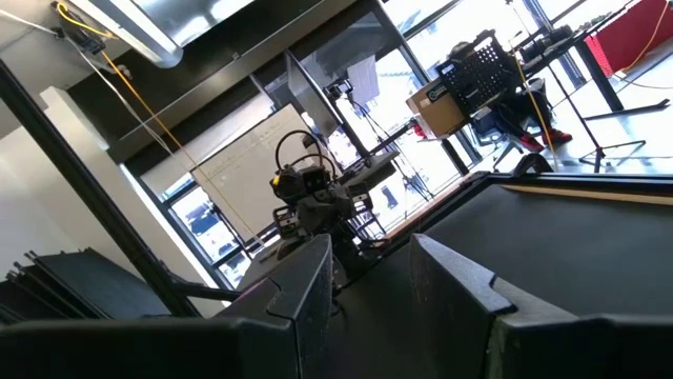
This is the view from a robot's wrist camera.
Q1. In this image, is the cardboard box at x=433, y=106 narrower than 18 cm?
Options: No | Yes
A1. No

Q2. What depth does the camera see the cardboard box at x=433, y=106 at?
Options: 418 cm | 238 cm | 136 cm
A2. 238 cm

